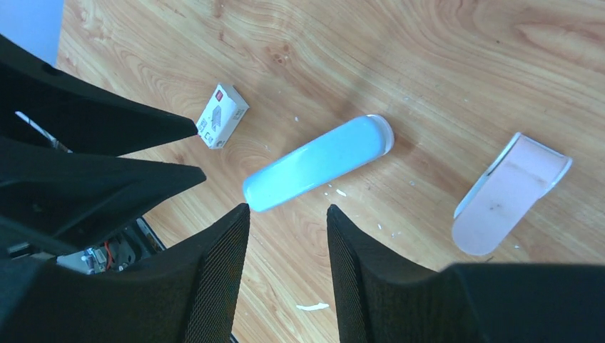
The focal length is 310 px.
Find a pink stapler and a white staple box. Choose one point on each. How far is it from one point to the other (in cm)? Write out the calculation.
Pink stapler: pixel (510, 193), depth ~ 14.7 cm
White staple box: pixel (222, 115), depth ~ 27.7 cm
Offset in the image plane ~ 18.2 cm
Depth offset = 27.7 - 14.7 = 13.0 cm
Distance = sqrt(offset in the image plane**2 + depth offset**2) = sqrt(18.2**2 + 13.0**2) = 22.4 cm
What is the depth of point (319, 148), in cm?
19.4
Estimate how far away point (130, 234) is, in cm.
41.5
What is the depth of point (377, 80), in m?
0.21
